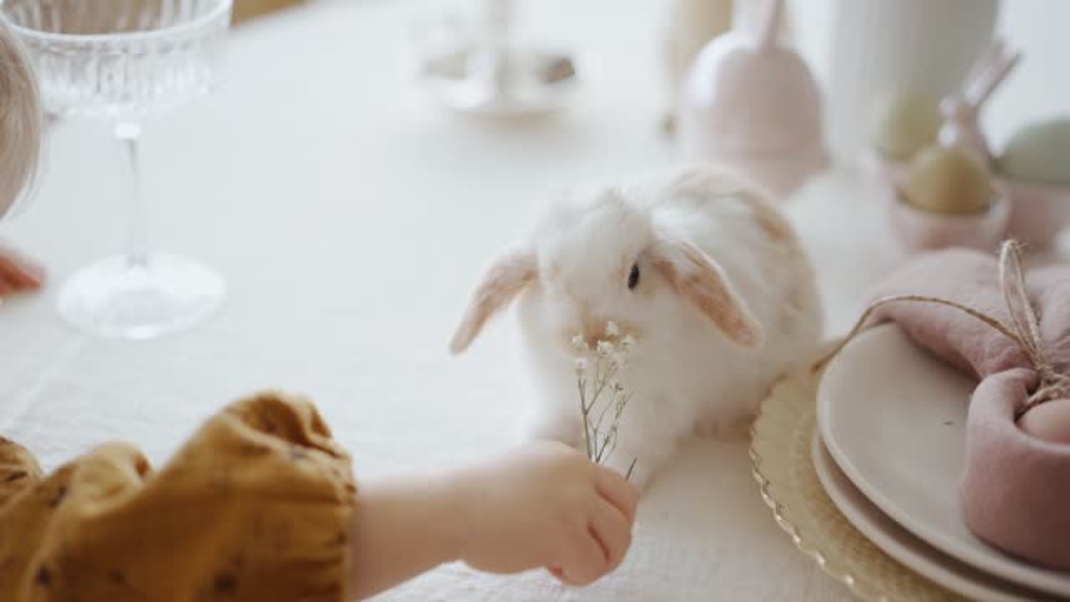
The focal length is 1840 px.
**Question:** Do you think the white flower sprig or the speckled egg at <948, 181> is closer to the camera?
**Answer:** The white flower sprig.

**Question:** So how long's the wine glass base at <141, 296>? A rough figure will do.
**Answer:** 8 cm.

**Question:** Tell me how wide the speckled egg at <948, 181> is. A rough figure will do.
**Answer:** 4 cm.

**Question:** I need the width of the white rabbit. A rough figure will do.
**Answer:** 12 cm.

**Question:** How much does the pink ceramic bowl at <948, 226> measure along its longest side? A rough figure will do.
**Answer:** 6 cm.

